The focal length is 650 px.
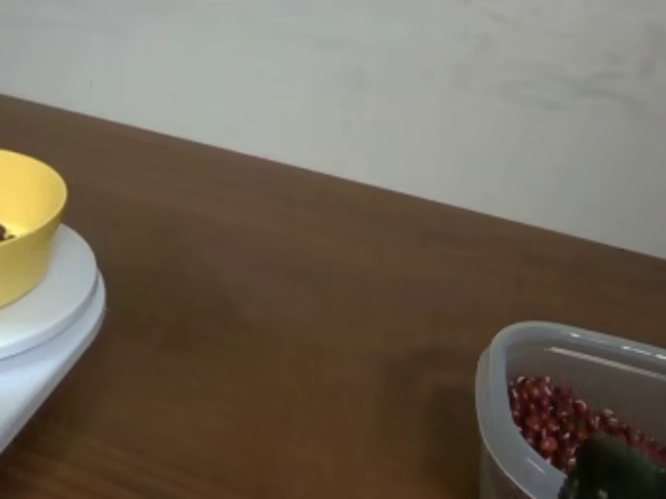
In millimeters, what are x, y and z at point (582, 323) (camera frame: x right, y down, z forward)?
(179, 53, 494)

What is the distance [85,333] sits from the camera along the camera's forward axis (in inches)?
13.19

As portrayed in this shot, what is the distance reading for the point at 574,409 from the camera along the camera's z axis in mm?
318

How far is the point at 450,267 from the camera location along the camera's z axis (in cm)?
52.8

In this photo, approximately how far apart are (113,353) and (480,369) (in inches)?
7.81

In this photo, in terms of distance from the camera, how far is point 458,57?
567 mm

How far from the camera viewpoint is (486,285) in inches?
20.25

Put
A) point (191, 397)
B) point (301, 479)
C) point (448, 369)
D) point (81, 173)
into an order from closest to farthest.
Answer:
point (301, 479)
point (191, 397)
point (448, 369)
point (81, 173)

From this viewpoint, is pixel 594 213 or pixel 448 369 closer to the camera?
pixel 448 369

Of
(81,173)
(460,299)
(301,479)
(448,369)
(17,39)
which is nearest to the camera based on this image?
(301,479)

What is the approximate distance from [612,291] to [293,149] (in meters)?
0.30

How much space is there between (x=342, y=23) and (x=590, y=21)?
20.1 cm

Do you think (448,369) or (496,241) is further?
(496,241)

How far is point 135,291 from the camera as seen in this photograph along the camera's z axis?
1.354 feet

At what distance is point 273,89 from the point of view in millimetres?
606

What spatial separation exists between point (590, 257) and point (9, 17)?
0.60m

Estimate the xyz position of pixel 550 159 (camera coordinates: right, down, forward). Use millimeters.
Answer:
(190, -80, 596)

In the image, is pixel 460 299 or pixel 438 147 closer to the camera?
pixel 460 299

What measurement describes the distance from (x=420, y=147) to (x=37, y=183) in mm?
362

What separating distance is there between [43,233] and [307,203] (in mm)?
296

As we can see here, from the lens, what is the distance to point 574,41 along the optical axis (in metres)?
0.55

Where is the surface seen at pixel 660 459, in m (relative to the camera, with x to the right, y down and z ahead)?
(0.151, 0.098, 0.322)

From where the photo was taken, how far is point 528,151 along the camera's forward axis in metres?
0.59
